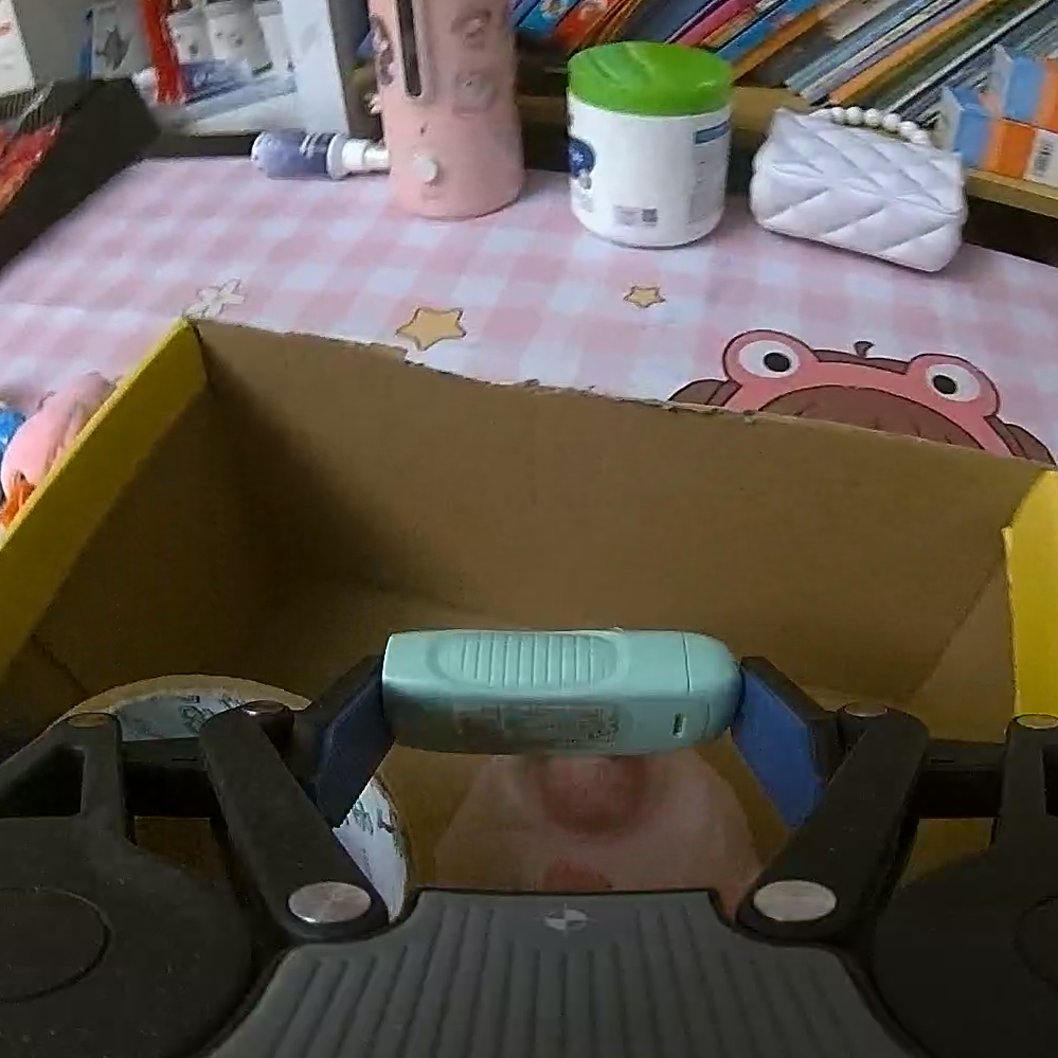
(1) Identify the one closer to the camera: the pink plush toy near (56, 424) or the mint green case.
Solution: mint green case
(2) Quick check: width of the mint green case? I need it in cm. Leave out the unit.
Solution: 2.0
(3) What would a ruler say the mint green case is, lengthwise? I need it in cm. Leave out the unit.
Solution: 5.7
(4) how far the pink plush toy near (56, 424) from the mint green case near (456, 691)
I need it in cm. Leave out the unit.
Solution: 25.4
